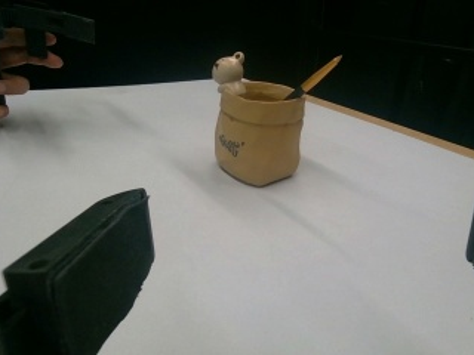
What's the grasp width for the tan sack-shaped pot? Tell me briefly.
Answer:
roughly 0.075 metres
Estimate depth: the tan sack-shaped pot. Tell me briefly.
Answer:
The depth is 0.262 metres.
